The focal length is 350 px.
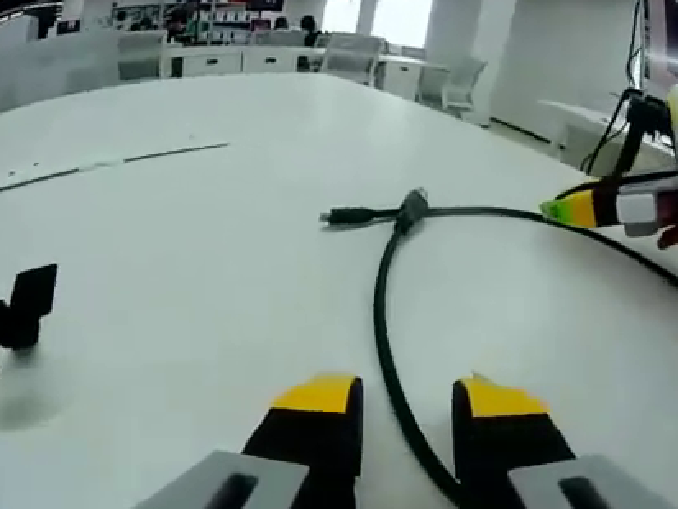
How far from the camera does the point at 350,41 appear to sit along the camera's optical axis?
7.110 feet

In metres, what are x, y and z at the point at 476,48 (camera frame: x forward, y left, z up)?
(3.251, -1.535, 2.374)

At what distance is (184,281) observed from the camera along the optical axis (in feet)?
0.57

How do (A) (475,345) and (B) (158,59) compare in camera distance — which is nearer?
(A) (475,345)

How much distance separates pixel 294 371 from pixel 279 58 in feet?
7.97

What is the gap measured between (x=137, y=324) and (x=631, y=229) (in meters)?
0.33

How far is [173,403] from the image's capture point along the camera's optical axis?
0.381 feet

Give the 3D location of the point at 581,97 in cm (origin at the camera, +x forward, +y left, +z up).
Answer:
(331.6, -309.7, 198.3)

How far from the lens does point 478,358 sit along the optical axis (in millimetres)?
145

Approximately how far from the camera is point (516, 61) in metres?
3.94

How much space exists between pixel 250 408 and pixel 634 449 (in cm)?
16.2

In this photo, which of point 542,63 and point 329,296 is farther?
point 542,63

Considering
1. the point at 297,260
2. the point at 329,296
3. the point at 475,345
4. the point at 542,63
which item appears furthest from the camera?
the point at 542,63

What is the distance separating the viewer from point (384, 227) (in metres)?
0.23

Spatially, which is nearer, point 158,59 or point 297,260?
point 297,260

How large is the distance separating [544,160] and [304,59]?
234.0 centimetres

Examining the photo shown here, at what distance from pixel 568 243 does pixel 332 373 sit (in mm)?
218

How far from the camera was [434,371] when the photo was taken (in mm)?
139

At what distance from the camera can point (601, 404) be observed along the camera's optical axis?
0.378ft

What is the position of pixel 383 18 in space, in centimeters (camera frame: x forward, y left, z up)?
(498.0, -63.1, 406.8)

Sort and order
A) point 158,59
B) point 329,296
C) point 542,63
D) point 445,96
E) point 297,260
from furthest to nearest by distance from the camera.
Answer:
point 542,63, point 445,96, point 158,59, point 297,260, point 329,296

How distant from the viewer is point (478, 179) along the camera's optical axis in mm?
331

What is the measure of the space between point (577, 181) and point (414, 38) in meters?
5.43
